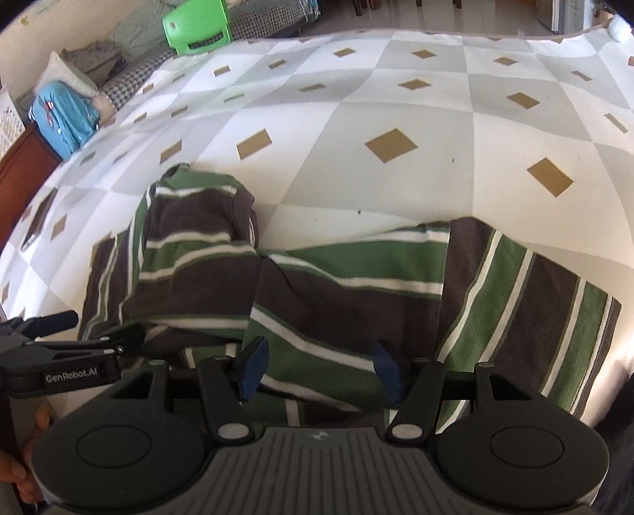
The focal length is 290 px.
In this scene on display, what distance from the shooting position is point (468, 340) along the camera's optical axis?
161mm

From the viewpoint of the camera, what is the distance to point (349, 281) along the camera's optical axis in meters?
0.18

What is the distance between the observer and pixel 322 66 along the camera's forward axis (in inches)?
19.04

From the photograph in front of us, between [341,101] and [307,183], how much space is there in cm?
16.3

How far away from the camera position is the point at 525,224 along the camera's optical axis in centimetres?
19.4

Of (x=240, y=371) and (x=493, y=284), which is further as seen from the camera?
(x=493, y=284)

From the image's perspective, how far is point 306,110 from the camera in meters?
0.35

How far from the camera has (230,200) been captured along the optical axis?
230mm

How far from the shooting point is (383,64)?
43.8cm

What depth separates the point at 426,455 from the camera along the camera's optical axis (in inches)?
1.90

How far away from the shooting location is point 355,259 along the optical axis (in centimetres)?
18.9

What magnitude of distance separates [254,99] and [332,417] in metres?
0.49

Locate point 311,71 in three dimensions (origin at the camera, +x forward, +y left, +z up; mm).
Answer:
(483, 15, 403)

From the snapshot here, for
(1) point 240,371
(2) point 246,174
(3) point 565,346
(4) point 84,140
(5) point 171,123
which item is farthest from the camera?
(4) point 84,140

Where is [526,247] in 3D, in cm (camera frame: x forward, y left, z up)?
(18.4, -15.8, 2.1)

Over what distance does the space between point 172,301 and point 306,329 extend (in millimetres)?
106

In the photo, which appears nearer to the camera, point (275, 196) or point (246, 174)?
point (275, 196)

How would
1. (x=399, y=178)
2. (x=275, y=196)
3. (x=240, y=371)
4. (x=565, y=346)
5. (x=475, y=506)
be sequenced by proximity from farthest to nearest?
(x=275, y=196), (x=399, y=178), (x=565, y=346), (x=240, y=371), (x=475, y=506)

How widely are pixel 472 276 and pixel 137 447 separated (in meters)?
0.19

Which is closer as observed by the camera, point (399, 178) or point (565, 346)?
point (565, 346)

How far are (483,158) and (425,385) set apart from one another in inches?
10.04

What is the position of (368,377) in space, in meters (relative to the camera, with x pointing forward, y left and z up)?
(0.160, -0.028, -0.058)

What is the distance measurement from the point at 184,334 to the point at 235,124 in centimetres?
32.4
